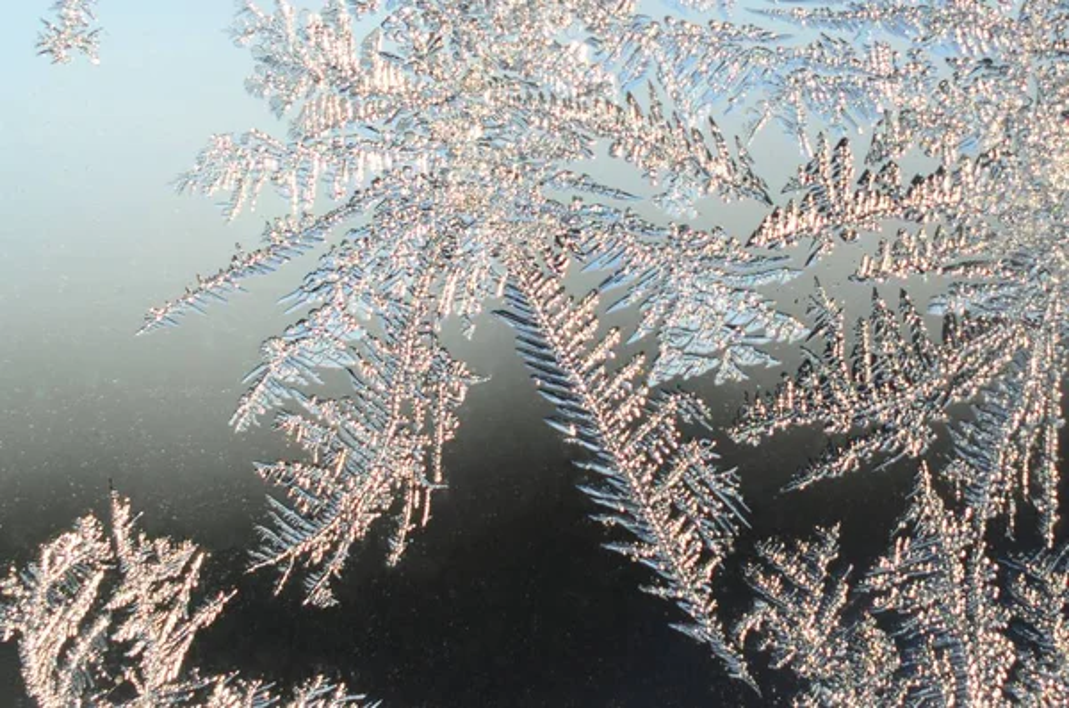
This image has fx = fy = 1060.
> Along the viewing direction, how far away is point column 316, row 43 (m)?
0.079 m
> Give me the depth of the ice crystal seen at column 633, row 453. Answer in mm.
78 mm
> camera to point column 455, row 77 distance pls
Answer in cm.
7.9 cm
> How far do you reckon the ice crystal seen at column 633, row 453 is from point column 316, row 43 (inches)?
1.5 in
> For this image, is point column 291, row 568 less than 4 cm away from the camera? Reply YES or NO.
NO
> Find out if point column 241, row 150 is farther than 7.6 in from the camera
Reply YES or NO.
NO
